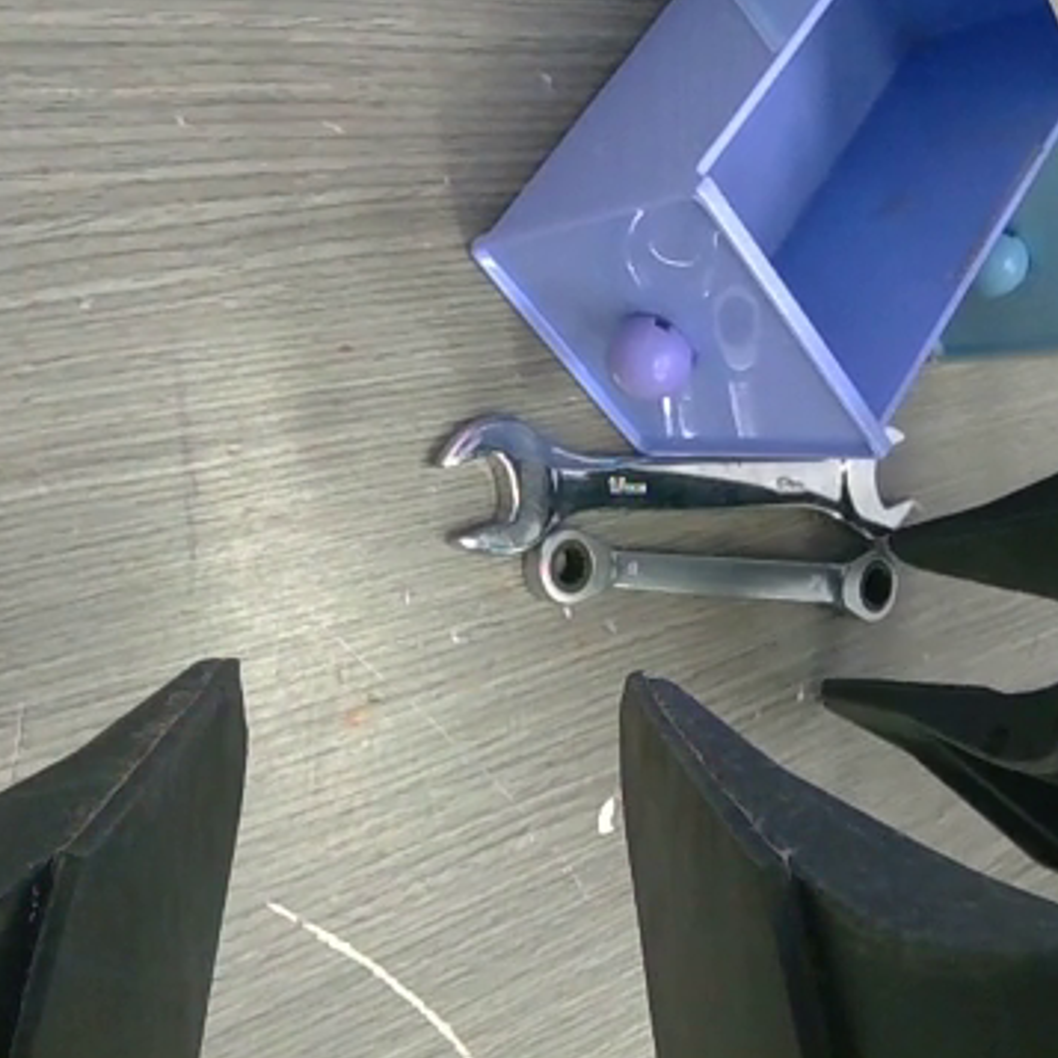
(1) How wide is the blue drawer knob at (x=653, y=360), for grasping purposes?
Solution: 1.9cm, roughly.
(2) What's the depth to the blue drawer knob at (x=653, y=360)?
Solution: Approximately 25.0cm.
